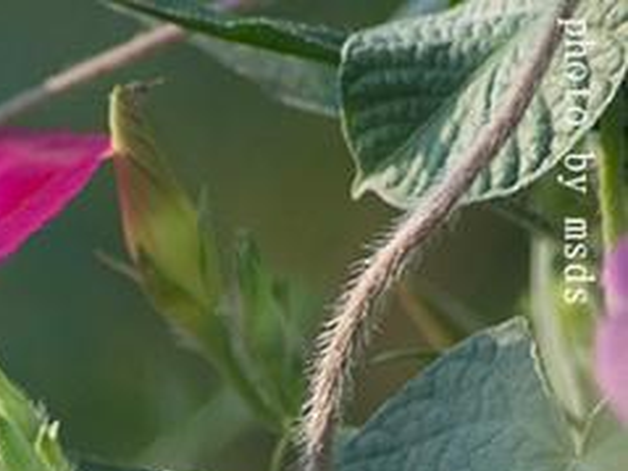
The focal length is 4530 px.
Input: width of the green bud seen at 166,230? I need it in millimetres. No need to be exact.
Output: ~9 mm
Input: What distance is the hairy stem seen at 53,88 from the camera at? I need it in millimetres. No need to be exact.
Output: ~490 mm
